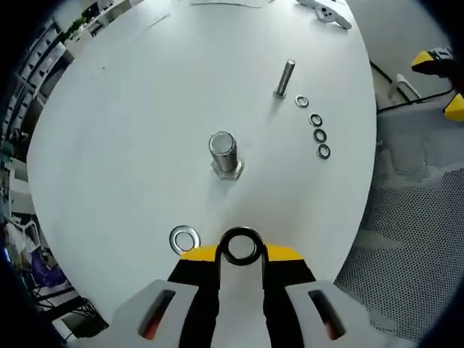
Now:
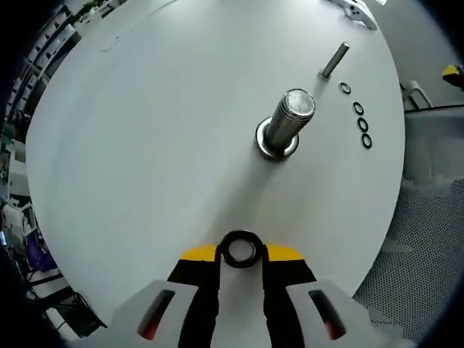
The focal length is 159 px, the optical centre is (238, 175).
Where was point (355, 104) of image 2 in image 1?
[313, 117]
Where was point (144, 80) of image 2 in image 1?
[127, 117]
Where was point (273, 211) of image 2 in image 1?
[231, 222]
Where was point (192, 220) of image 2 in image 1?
[170, 231]
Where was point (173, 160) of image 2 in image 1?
[153, 186]
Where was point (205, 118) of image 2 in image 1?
[174, 150]
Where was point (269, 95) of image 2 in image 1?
[224, 124]
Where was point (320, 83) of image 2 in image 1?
[275, 102]
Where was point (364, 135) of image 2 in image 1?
[321, 146]
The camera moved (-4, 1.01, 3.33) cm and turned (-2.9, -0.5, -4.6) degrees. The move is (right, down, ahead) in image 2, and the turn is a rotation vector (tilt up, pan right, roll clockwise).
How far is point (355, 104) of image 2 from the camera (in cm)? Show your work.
In image 1: (313, 117)
Lens distortion: too large to triangulate
Depth ≈ 14.6 cm
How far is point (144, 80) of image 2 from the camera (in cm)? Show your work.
In image 1: (127, 117)
Lens distortion: too large to triangulate
Depth ≈ 14.7 cm
